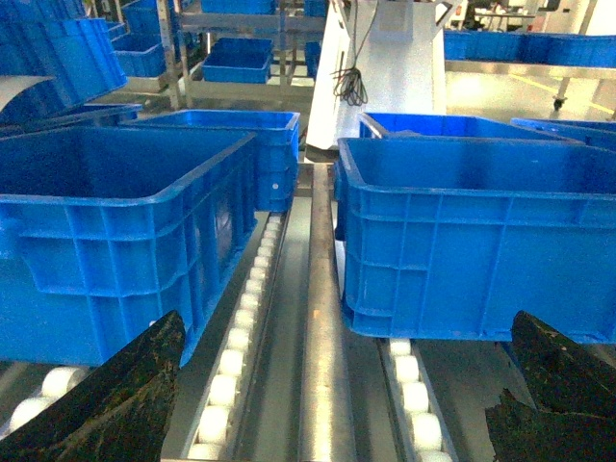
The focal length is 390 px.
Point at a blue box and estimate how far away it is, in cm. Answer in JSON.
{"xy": [71, 52], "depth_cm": 81.3}
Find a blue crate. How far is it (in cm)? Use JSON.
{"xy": [127, 226], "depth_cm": 28.0}
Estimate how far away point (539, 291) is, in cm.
37.7
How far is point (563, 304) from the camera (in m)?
0.384
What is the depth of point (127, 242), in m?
0.285
